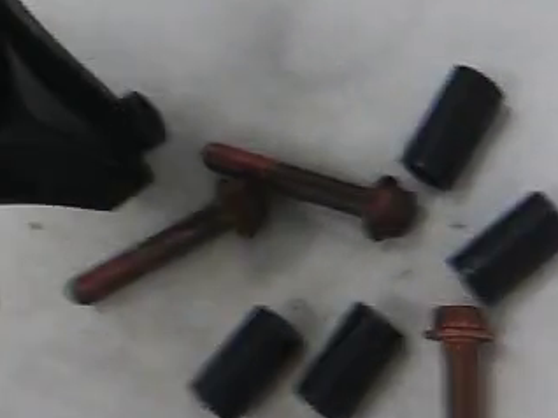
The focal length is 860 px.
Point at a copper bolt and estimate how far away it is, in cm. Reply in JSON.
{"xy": [462, 329], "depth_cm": 24.8}
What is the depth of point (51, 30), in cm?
30.3
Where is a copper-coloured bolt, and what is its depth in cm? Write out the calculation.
Pixel: (239, 209)
Opposite edges: (94, 302), (266, 189)
Size in pixels = √((266 − 94)² + (302 − 189)²) = 206 px
Actual size ≈ 6.8 cm
Depth = focal length × actual size ÷ size in pixels = 860 × 6.8 ÷ 206 = 28.4 cm
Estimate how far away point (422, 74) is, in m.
0.265
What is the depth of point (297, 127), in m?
0.274
